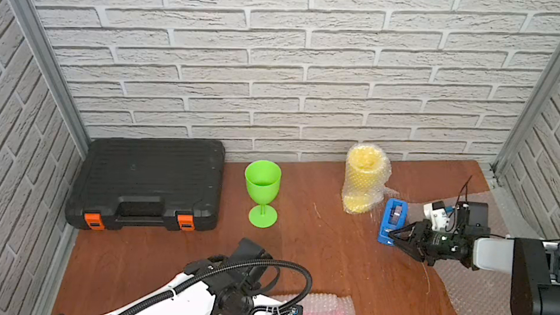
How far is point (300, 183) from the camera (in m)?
1.198
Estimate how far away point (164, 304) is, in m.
0.540
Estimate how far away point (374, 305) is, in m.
0.958
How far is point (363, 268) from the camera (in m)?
1.016
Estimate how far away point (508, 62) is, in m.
1.021
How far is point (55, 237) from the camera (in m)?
1.074
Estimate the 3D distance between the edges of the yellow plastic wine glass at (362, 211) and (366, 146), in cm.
17.4
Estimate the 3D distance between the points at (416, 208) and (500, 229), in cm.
21.5
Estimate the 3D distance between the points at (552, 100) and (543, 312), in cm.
72.0
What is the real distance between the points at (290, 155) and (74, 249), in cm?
62.6
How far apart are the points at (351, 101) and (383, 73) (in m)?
0.108
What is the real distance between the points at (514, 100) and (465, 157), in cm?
20.8
